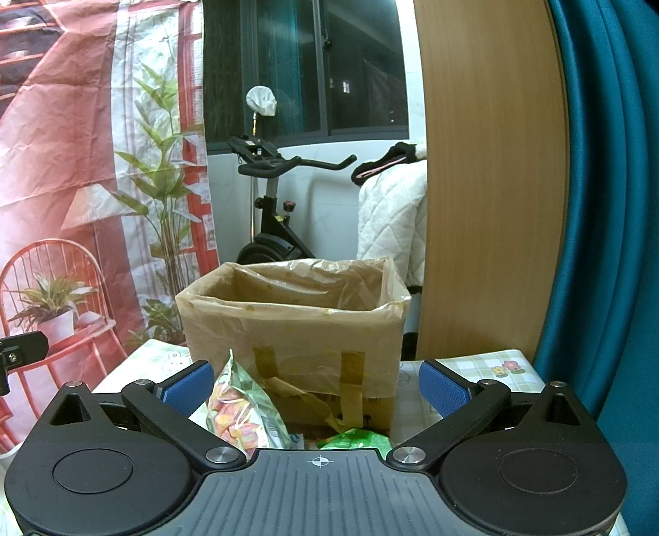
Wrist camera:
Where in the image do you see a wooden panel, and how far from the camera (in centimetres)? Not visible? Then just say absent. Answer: <493, 182>, 62 centimeters
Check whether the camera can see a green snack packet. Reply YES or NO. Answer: YES
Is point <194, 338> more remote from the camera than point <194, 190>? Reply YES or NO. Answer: NO
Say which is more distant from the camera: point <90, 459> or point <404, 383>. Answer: point <404, 383>
